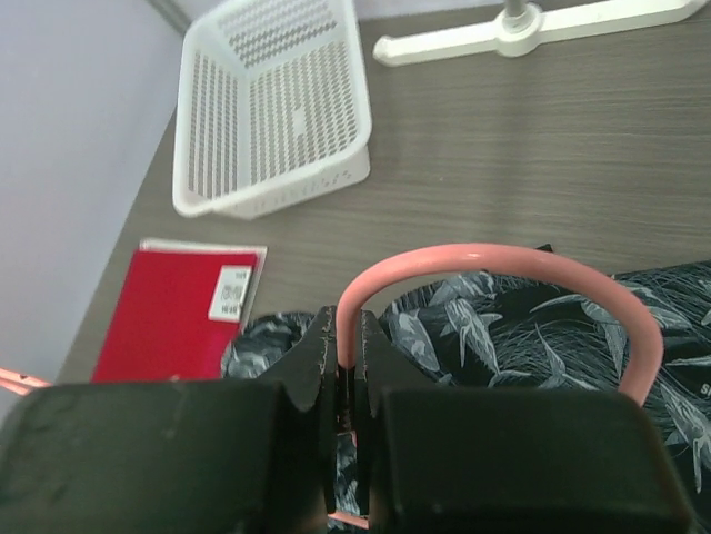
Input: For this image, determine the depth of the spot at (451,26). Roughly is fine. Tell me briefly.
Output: The depth of the spot at (451,26) is 59 centimeters.
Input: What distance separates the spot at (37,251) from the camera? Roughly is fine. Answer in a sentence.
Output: From where the picture was taken, the spot at (37,251) is about 64 centimeters away.
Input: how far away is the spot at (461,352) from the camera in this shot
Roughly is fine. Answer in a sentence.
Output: The distance between the camera and the spot at (461,352) comes out to 42 centimeters.
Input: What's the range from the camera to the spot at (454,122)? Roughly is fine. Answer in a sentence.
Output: The distance from the camera to the spot at (454,122) is 54 centimeters.
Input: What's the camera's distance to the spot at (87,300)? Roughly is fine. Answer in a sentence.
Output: The image puts the spot at (87,300) at a depth of 71 centimeters.
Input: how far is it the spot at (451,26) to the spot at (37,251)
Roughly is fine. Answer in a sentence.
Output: Going straight from the spot at (451,26) to the spot at (37,251) covers 68 centimeters.
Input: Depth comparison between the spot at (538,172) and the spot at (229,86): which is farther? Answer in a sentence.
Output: As for the spot at (538,172) and the spot at (229,86), the farther away is the spot at (229,86).
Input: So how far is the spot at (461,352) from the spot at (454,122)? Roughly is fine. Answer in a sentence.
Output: Measured point to point, the spot at (461,352) and the spot at (454,122) are 28 centimeters apart.
